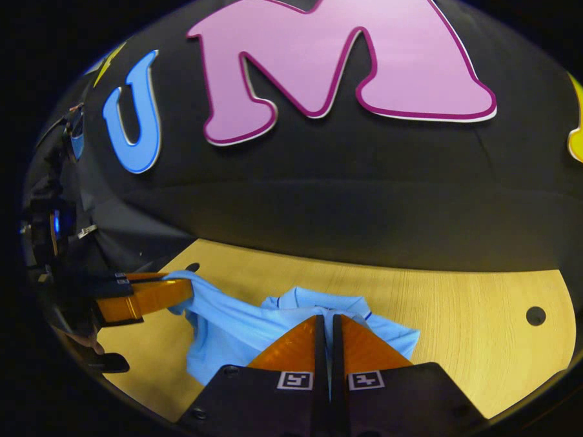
How far off is pixel x=385, y=108 from whoever took this picture in mm?
161
How far off is pixel x=312, y=179 from whoever took this picture in mm?
264
How far off is the table at x=480, y=310 from whoever took this picture in mm?
208
How far off is pixel x=479, y=232 from whoever took this picture in mm?
213
How far off is pixel x=399, y=260 from whoever took this picture in mm?
342
